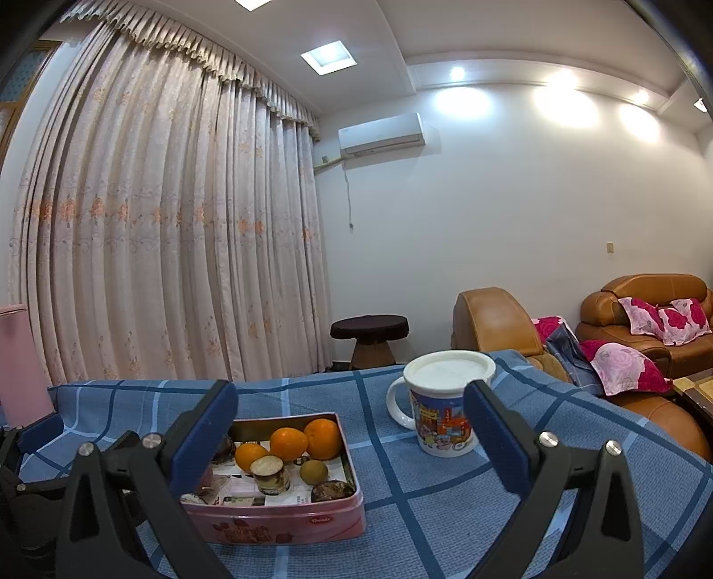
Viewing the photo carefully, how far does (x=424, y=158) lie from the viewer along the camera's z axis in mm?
2207

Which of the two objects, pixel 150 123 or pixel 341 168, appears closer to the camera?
pixel 150 123

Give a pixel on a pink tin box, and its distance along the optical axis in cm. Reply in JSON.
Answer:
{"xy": [275, 520], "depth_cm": 14.8}

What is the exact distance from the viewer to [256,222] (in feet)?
5.878

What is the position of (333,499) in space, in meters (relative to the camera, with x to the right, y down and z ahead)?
(-0.012, 0.160, 0.184)

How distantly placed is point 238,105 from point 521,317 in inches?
89.40

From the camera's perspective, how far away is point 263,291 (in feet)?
6.154

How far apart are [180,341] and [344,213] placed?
194.6cm

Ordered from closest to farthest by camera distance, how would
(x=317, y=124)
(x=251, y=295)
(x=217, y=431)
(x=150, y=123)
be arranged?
(x=217, y=431), (x=150, y=123), (x=251, y=295), (x=317, y=124)

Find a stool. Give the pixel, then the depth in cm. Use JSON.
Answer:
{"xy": [370, 334], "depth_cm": 202.5}

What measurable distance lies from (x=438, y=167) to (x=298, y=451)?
2.547 metres

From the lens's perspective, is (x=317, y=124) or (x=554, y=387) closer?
(x=554, y=387)

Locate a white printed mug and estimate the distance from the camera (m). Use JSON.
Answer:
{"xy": [443, 410], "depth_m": 0.239}

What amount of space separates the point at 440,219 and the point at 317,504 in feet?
8.021

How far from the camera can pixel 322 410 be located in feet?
1.116

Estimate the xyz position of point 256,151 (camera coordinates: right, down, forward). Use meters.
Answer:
(-0.694, -1.174, 1.763)

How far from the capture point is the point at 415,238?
7.805 ft

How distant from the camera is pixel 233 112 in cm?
146.7

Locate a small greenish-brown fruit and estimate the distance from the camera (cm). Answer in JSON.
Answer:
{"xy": [313, 472], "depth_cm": 22.7}

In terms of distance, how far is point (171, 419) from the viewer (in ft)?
1.023

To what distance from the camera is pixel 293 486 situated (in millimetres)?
228
